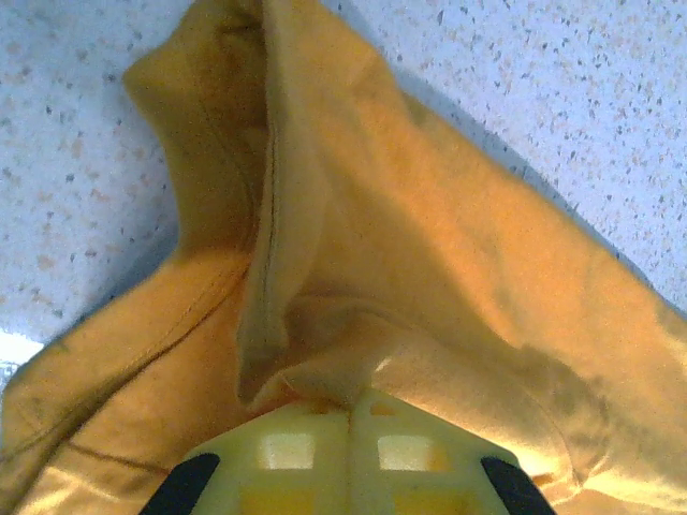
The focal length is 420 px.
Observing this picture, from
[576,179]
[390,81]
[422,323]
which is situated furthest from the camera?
[576,179]

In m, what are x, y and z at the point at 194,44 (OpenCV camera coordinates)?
(-0.044, -0.062, 0.121)

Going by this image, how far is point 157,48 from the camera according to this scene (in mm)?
119

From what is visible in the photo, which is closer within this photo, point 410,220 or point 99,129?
point 99,129

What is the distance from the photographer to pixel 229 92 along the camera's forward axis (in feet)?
0.420

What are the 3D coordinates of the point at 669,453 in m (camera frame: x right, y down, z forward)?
(0.220, 0.133, 0.279)

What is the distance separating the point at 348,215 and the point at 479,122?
6.9 cm

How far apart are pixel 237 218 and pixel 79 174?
47 millimetres

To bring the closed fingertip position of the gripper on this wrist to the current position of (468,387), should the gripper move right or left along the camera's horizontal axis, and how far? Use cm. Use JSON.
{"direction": "right", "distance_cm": 4.0}

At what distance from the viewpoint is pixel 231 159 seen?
5.17 inches

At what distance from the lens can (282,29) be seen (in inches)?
4.81

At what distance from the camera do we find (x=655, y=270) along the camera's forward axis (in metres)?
0.235

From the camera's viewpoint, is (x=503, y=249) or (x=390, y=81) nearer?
(x=390, y=81)

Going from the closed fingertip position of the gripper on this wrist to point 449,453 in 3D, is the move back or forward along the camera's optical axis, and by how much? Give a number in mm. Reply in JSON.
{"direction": "back", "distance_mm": 29}

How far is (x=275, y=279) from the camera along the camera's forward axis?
122mm

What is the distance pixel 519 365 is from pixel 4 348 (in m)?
0.203

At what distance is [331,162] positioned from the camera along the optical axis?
0.138 m

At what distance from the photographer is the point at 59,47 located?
0.112 metres

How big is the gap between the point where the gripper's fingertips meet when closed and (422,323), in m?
0.079

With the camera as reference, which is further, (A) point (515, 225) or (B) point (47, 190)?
(A) point (515, 225)

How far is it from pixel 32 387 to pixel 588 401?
25.5 cm

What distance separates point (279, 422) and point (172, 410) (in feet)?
0.292

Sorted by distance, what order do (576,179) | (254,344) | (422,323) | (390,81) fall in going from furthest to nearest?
(576,179)
(422,323)
(390,81)
(254,344)

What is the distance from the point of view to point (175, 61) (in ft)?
0.396

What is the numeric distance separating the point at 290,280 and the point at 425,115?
0.079m

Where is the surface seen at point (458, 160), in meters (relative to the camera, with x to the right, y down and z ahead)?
(0.044, -0.037, 0.160)

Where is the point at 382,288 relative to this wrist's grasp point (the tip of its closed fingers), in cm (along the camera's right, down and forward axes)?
(1.3, -2.3, 6.2)
